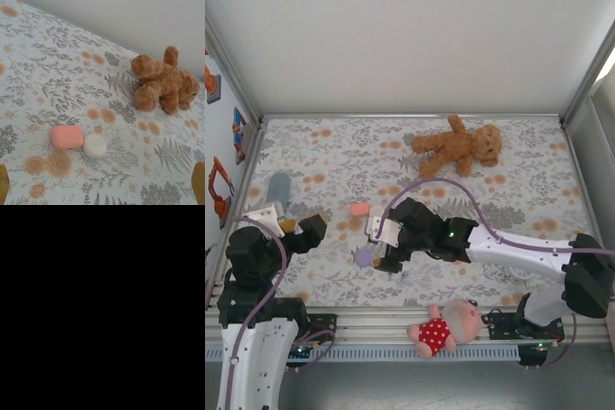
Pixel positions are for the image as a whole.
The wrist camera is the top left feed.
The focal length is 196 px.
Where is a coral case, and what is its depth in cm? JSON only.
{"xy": [67, 137], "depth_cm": 34.7}
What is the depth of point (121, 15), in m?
0.674
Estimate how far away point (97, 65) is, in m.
0.556
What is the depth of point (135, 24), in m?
0.710
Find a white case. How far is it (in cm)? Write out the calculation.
Position in the image: (94, 145)
Edges: (94, 133), (94, 158)
Apparent span = 158 - 133 = 25 px
Real span ≈ 4.8 cm
Distance from the camera = focal length * real span / apparent span = 196 * 4.8 / 25 = 37.6 cm
